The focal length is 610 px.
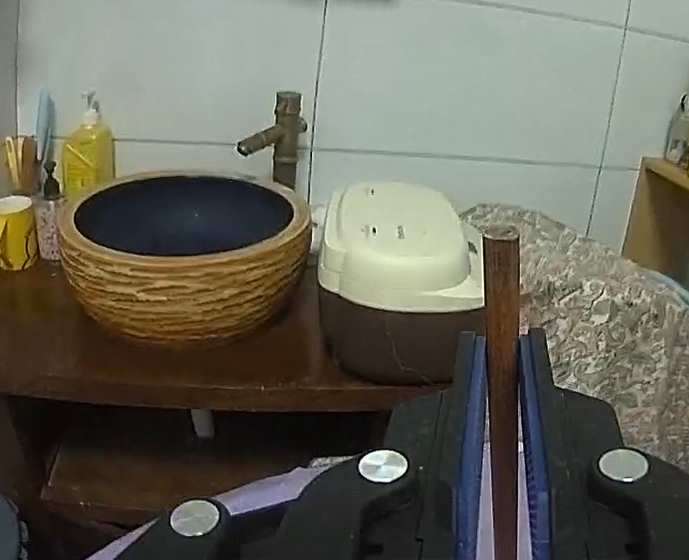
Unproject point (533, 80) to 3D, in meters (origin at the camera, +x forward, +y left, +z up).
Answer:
(1.078, -0.354, 0.381)

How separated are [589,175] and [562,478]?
1225mm

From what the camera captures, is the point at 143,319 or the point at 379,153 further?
the point at 379,153

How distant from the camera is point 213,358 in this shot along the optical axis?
0.800m

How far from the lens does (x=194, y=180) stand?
1017 millimetres

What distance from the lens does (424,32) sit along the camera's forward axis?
3.371 feet

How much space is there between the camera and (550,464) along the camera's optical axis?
0.256 ft

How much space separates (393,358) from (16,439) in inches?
22.91

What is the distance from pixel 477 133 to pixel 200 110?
0.526 meters

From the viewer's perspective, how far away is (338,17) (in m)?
1.006

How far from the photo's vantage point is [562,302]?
2.613ft

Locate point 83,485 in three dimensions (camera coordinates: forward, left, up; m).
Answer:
(0.905, 0.446, -0.342)

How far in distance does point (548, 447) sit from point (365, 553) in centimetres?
3.0

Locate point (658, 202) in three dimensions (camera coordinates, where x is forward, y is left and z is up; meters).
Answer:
(1.195, -0.680, 0.161)

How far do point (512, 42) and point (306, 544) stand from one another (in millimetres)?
1126

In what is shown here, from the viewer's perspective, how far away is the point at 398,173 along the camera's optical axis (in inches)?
45.05

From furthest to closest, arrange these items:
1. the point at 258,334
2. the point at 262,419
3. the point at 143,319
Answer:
the point at 262,419, the point at 258,334, the point at 143,319

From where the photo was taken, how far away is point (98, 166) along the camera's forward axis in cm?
102.3

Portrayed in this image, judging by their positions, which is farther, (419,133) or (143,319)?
(419,133)

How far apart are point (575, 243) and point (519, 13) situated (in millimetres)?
445

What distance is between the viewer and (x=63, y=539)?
88.8 cm

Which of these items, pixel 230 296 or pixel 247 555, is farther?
pixel 230 296

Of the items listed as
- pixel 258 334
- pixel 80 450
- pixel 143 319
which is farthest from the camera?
pixel 80 450
